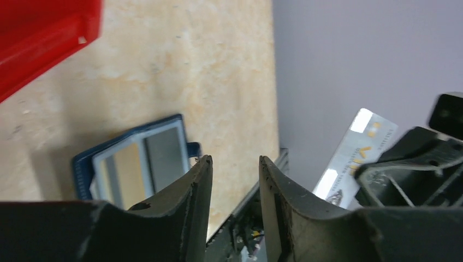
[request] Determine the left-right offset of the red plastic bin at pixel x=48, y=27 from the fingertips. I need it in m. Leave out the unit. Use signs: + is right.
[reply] -0.108
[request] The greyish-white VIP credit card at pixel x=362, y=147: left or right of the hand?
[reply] right
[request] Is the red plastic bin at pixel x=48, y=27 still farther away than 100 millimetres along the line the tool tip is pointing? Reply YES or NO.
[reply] NO
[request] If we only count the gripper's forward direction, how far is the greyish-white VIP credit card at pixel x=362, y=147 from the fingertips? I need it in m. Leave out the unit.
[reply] 0.023
